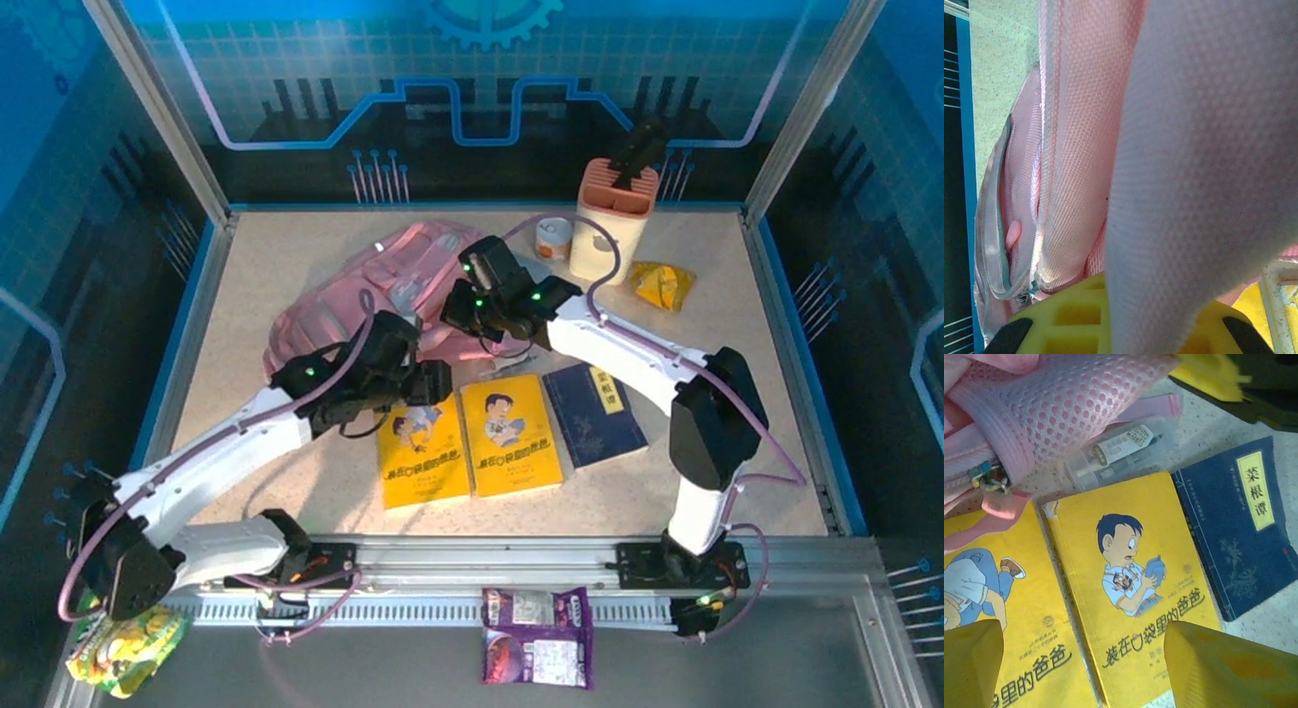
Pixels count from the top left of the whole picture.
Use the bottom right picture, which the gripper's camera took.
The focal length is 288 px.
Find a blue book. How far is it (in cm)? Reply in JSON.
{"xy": [1234, 531], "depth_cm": 33.7}
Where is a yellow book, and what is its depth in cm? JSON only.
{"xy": [1138, 597], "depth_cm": 27.9}
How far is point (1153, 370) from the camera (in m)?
0.093
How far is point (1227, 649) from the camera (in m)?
0.071
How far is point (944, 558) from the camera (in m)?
0.221
